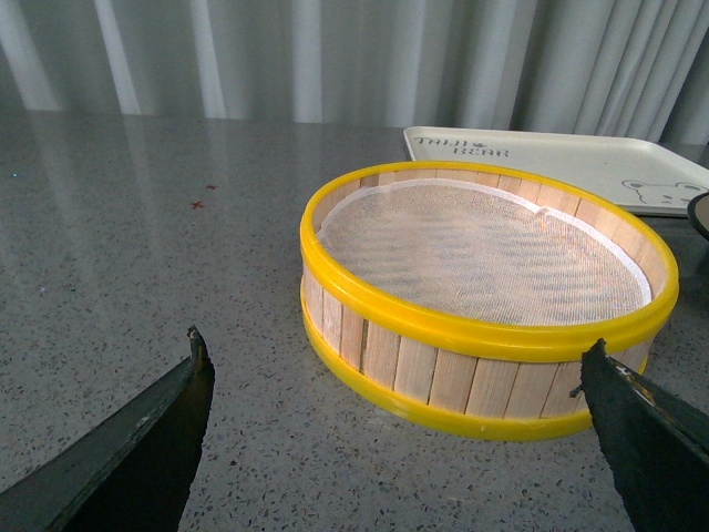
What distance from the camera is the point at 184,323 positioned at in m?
0.275

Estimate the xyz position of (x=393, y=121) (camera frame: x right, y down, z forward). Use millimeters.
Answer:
(65, -248, 724)

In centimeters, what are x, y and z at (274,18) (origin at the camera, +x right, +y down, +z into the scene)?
(-11.9, -37.6, 65.0)

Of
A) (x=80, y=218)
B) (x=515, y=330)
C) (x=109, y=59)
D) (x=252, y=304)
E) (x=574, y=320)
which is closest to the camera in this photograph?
(x=515, y=330)

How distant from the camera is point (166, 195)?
445 mm

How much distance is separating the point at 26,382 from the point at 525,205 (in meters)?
0.349

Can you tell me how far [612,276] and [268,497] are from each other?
0.245 metres

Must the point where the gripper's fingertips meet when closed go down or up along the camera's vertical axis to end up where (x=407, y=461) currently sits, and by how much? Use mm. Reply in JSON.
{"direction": "down", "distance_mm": 64}

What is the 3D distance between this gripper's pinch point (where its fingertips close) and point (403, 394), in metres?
0.118

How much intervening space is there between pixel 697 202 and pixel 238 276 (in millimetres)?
372

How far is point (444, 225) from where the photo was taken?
344mm

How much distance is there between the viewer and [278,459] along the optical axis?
198 millimetres

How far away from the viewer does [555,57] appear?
66.4cm

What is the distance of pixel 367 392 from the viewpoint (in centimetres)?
22.5

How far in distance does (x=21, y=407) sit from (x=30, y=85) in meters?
0.675

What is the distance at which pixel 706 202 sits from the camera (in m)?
0.365

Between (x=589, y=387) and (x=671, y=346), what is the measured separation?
0.775 feet

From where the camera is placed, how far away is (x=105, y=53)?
0.668 metres

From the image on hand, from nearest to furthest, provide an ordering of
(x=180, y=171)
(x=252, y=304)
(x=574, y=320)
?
(x=574, y=320) → (x=252, y=304) → (x=180, y=171)

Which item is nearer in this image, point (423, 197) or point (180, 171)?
point (423, 197)

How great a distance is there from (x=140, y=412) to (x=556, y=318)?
233 mm

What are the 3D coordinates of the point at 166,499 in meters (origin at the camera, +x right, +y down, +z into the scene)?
(-0.034, 0.041, 0.079)

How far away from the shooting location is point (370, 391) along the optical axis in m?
0.223

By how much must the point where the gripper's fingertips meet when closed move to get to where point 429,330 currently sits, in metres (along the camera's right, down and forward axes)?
(0.023, 0.003, 0.086)

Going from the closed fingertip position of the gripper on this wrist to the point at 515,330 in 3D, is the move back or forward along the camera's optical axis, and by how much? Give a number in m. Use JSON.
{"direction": "forward", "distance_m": 0.080}

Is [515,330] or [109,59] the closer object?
[515,330]

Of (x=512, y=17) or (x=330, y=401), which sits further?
(x=512, y=17)
